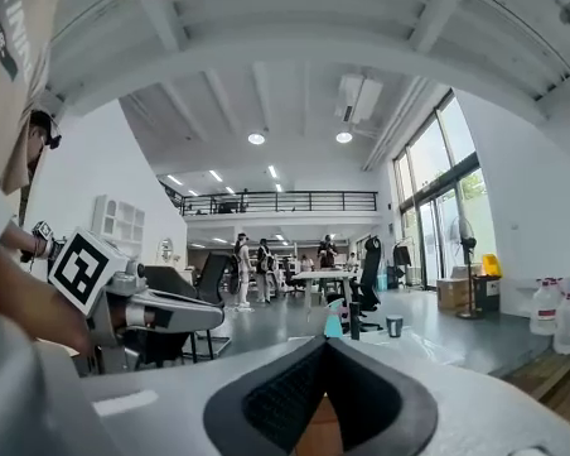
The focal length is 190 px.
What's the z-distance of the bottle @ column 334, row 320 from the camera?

0.72 m from the camera.

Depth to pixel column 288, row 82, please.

Depth: 4.85 m.

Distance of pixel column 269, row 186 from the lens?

The camera is 7.98 m from pixel column 269, row 186.

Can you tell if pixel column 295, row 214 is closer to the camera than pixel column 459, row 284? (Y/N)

N.

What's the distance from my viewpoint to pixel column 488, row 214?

It's about 2.07 m away.

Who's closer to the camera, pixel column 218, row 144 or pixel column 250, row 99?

Pixel column 250, row 99 is nearer the lens.

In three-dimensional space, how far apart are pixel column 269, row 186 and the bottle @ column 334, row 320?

The distance is about 7.61 m.

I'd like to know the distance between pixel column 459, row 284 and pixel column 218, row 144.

Just about 8.25 m.

